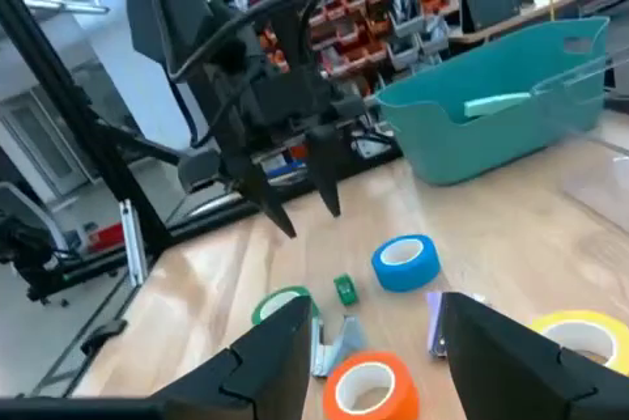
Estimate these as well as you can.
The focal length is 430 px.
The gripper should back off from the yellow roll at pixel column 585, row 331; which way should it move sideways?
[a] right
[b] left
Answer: [b]
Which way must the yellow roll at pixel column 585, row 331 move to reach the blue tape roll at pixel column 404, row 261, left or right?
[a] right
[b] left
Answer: [b]
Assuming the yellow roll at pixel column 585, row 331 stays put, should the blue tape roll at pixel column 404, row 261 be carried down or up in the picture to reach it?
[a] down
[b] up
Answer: [a]
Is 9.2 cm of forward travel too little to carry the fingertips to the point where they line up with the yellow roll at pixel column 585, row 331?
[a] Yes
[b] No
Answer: [a]
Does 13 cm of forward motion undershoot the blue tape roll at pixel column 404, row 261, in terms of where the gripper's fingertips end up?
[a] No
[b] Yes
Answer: [b]
